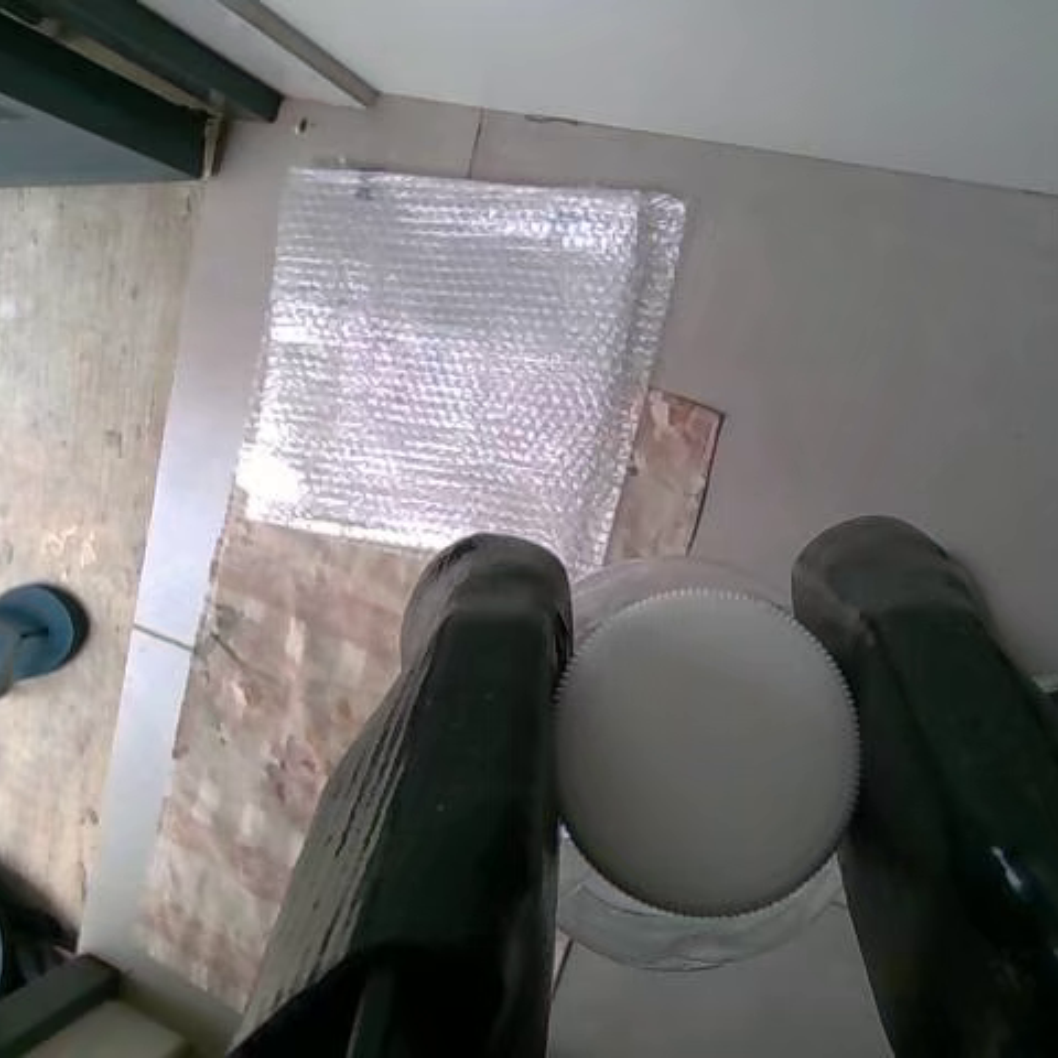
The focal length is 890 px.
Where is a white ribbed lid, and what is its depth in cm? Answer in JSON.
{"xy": [708, 726], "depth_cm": 7.5}
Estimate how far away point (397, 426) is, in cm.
68.8
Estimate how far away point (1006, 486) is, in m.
0.576
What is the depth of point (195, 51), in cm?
62.1
